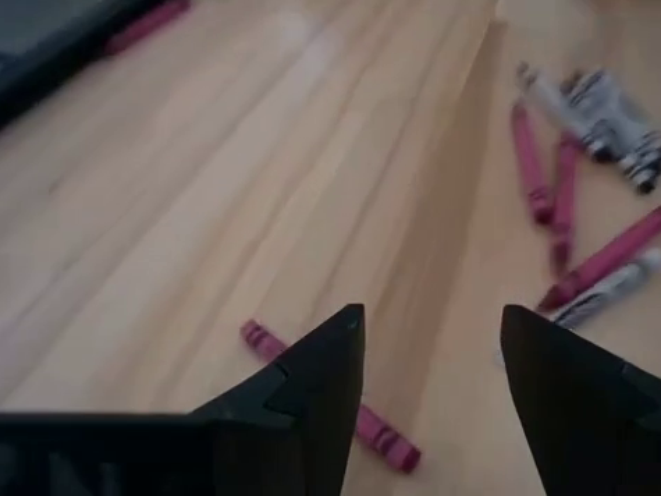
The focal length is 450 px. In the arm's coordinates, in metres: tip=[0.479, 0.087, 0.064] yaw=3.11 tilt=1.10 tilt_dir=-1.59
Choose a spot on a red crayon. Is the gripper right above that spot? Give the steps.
Red crayon: pixel (376, 432)
Where the gripper would land: (431, 424)
Offset right in the image ~ -0.019 m
Offset up in the image ~ -0.004 m
Image right, in the arm's axes = (cos(yaw), sin(yaw)) = (cos(3.11), sin(3.11)) = (-1.000, 0.032)
Image up, in the arm's axes = (-sin(yaw), cos(yaw)) = (-0.032, -1.000)
Move = offset right * image right + offset up * image up = -0.019 * (-1.000, 0.032) + (-0.004) * (-0.032, -1.000) = (0.019, 0.003) m
Goal = tip + move = (0.479, 0.087) + (0.019, 0.003) = (0.498, 0.090) m
Length of the move = sqrt(0.019**2 + 0.003**2) = 0.019 m
Lined up (within 0.02 m)? 0.019 < 0.02, so yes
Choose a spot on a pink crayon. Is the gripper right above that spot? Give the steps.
Pink crayon: pixel (568, 146)
Where the gripper would land: (431, 424)
Offset right in the image ~ 0.078 m
Offset up in the image ~ 0.138 m
Image right, in the arm's axes = (cos(yaw), sin(yaw)) = (cos(3.11), sin(3.11)) = (-1.000, 0.032)
Image up, in the arm's axes = (-sin(yaw), cos(yaw)) = (-0.032, -1.000)
Move = offset right * image right + offset up * image up = 0.078 * (-1.000, 0.032) + 0.138 * (-0.032, -1.000) = (-0.082, -0.136) m
Goal = tip + move = (0.479, 0.087) + (-0.082, -0.136) = (0.397, -0.049) m
Length of the move = sqrt((-0.082)**2 + (-0.136)**2) = 0.159 m
Lined up (within 0.02 m)? 0.159 >= 0.02, so no
